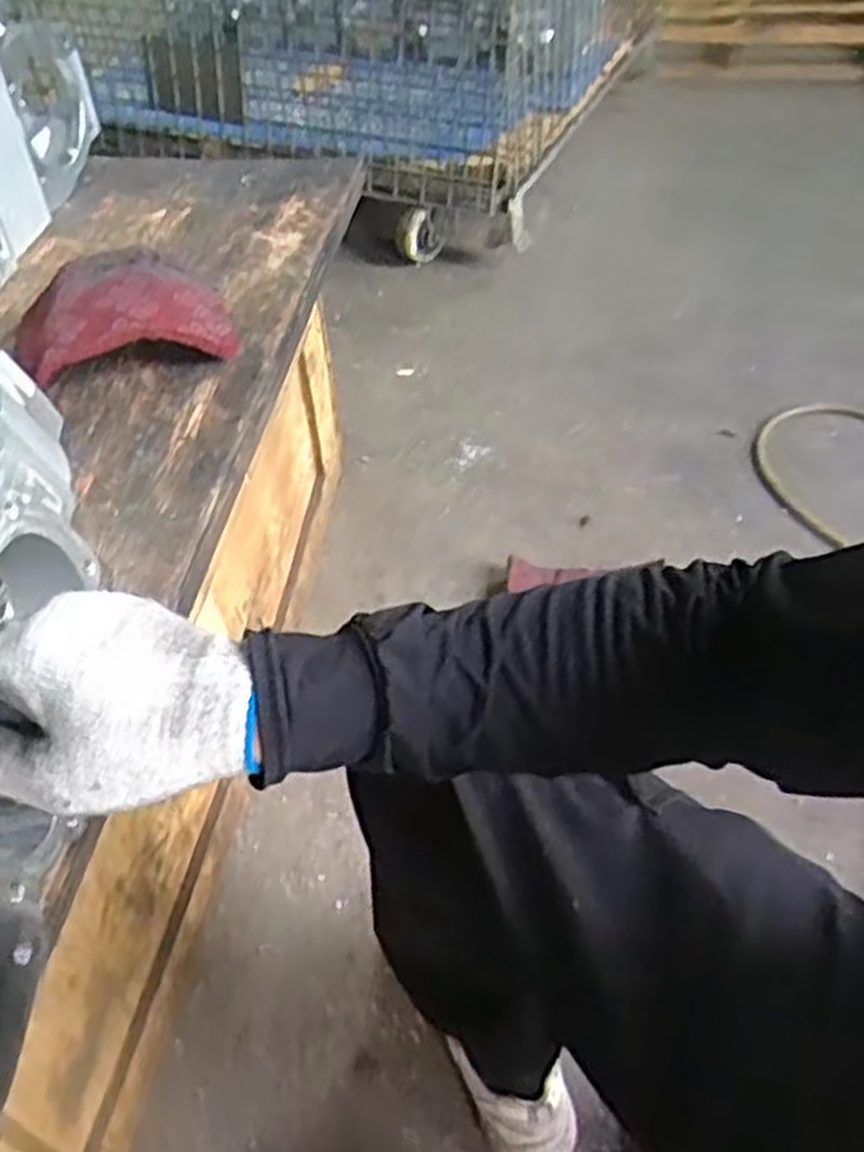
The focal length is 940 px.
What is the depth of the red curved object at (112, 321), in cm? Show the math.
Endpoints: (12, 349), (231, 315)
Real size ≈ 20.1 cm
Apparent size = √((231 - 12)² + (349 - 315)²) = 222 px
Depth = focal length × real size / apparent size = 940 × 20.1 / 222 = 85.1 cm
